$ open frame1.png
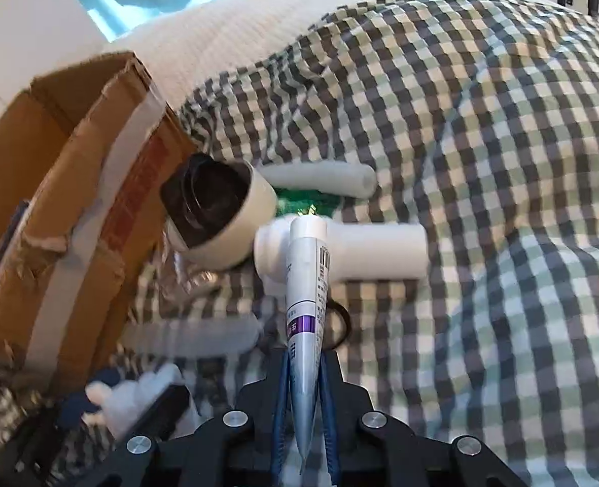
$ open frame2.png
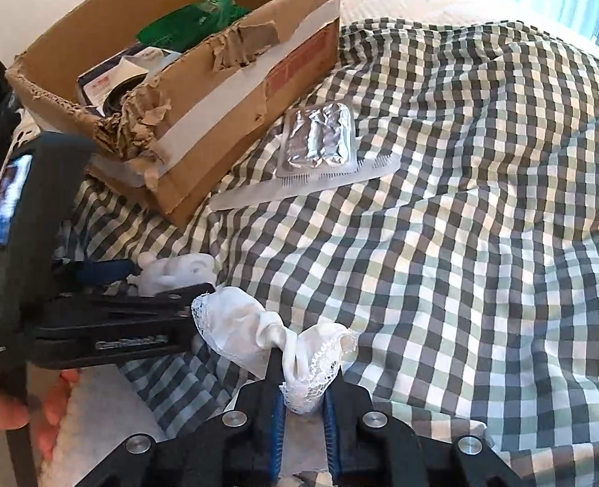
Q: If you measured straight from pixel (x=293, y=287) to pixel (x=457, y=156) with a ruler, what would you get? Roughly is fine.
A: Estimated: 7 inches.
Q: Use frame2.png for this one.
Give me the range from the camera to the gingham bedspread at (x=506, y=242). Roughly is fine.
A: The depth is 8 inches.
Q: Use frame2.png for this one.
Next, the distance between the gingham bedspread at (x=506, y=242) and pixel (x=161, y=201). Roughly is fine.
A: 10 inches
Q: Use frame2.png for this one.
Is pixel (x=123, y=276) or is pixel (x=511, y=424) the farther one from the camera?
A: That's pixel (x=123, y=276).
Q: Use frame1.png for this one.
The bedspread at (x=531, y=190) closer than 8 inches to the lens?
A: Yes
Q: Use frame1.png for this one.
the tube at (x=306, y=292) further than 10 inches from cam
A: No
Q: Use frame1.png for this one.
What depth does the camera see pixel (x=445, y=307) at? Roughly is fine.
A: The depth is 6 inches.
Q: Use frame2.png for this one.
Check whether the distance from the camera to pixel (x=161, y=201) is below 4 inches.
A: No
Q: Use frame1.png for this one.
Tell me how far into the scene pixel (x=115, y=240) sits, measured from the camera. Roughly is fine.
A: Maybe 9 inches.
